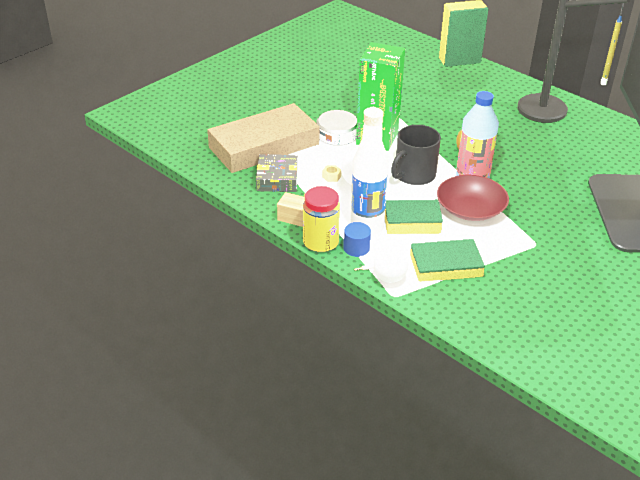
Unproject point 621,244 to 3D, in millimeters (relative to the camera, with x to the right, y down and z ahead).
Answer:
(516, 8, 1476)

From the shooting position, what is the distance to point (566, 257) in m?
1.464

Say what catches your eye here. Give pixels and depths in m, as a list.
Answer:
- box [263, 136]: 1.660 m

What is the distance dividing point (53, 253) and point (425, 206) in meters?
1.557

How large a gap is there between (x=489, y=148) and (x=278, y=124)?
41.4 cm

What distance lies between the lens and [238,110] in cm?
181.4

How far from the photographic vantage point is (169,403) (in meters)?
2.243

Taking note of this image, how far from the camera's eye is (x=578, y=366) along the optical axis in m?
1.275

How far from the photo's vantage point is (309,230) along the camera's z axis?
143.8cm

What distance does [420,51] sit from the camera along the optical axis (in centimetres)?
202.3

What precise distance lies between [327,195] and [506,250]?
32.5cm

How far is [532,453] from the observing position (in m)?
2.135

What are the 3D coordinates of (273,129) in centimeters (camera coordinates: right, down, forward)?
(-9.0, -21.5, 167.9)

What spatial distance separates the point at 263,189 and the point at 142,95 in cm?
44.0

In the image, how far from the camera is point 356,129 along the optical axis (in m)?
1.712

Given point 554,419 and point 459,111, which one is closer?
point 554,419

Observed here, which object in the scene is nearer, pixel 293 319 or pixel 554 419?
pixel 554 419

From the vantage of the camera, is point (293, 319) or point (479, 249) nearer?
point (479, 249)
